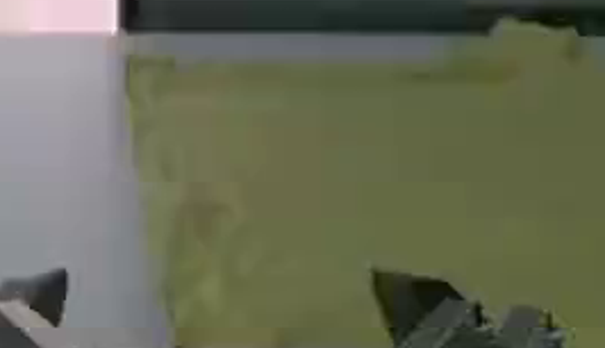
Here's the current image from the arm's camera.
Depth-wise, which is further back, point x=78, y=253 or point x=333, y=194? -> Point x=333, y=194.
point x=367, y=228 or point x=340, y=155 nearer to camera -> Point x=367, y=228.
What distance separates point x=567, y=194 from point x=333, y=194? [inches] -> Approx. 5.3 inches.
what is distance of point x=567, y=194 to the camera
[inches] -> Approx. 17.9 inches.
